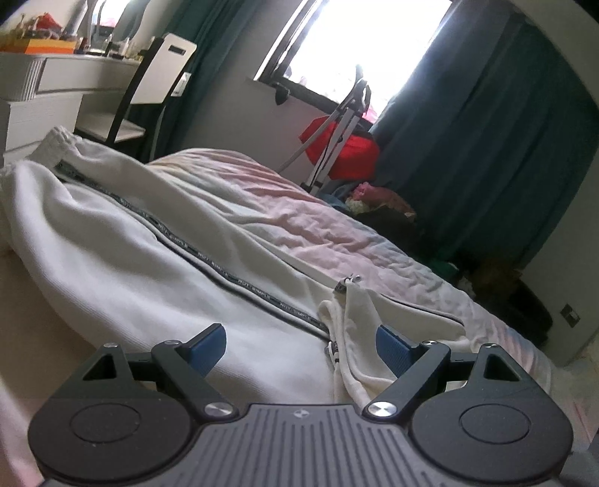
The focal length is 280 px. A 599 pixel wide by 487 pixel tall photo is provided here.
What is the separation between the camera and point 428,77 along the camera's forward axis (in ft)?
4.09

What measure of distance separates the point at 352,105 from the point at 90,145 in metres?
1.03

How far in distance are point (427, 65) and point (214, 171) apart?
58.84 inches

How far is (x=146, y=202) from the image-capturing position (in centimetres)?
27.9

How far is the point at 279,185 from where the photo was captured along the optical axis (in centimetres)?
62.4

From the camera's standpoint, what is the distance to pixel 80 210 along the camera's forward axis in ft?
0.60

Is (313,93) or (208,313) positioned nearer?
(208,313)

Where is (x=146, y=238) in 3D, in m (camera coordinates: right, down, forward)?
(-0.149, -0.021, 0.235)

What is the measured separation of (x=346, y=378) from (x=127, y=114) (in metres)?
1.95

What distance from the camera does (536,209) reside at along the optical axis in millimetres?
1452

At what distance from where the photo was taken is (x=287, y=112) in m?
1.53

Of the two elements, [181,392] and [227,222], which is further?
[227,222]

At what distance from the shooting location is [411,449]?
0.04 metres

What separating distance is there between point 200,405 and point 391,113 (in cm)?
167.8

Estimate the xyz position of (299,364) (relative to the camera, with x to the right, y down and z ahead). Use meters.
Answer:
(-0.003, 0.097, 0.250)

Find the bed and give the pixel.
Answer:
(337, 239)

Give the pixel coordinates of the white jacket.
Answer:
(150, 262)

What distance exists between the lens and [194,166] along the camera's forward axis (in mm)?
508

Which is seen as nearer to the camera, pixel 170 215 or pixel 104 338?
pixel 104 338
